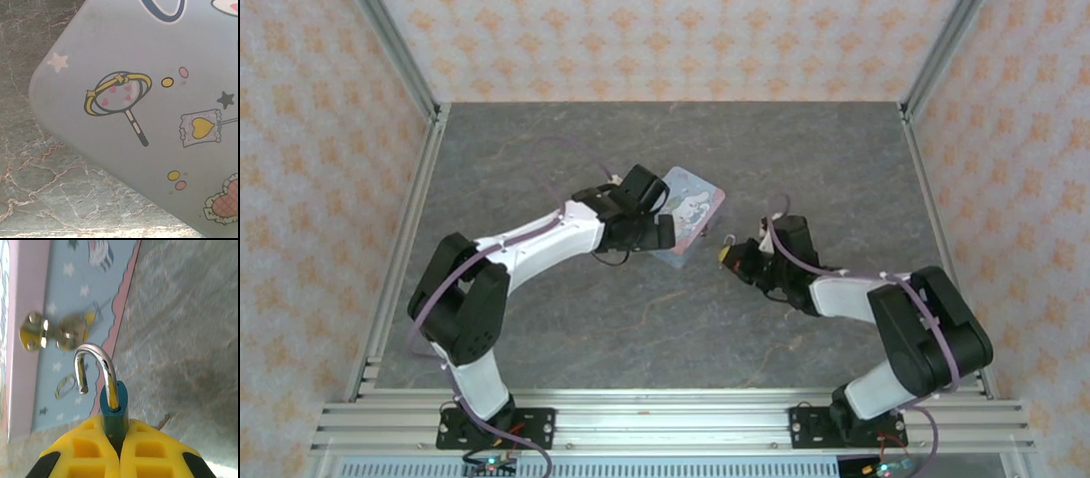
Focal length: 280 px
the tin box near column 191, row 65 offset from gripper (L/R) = 3.0 centimetres to the right
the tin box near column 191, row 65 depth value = 9.0 centimetres
